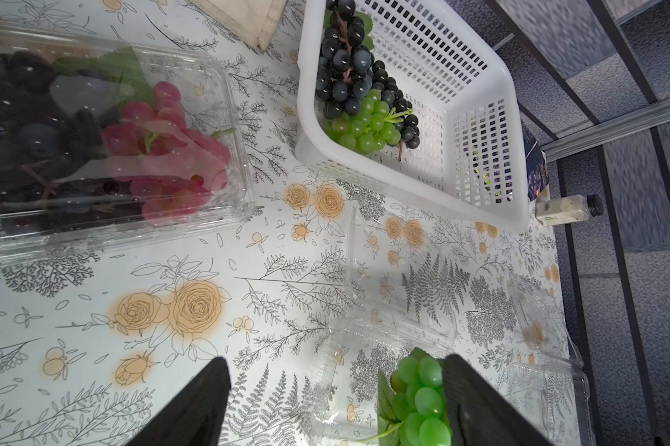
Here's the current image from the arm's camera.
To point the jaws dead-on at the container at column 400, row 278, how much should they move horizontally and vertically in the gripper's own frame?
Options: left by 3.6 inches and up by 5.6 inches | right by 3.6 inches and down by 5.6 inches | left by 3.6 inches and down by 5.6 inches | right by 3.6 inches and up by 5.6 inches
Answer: right by 3.6 inches and down by 5.6 inches
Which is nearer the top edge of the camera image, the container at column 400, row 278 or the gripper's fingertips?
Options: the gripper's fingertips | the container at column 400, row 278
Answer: the container at column 400, row 278
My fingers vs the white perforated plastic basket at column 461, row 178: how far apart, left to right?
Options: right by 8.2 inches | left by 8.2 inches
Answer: right by 8.2 inches
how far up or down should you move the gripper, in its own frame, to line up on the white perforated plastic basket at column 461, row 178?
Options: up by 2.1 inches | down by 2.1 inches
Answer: down by 2.1 inches
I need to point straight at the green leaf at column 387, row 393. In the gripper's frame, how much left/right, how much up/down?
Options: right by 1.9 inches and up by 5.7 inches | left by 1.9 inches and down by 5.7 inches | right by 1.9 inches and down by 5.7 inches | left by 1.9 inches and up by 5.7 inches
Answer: right by 1.9 inches and down by 5.7 inches
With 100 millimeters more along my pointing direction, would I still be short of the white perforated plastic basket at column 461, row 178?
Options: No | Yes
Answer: Yes
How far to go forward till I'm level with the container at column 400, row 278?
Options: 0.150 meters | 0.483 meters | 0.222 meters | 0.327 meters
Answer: 0.222 meters
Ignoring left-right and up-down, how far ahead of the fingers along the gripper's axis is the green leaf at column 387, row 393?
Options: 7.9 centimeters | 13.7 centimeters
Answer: 7.9 centimeters
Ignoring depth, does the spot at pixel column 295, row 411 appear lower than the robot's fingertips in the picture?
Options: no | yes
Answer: yes
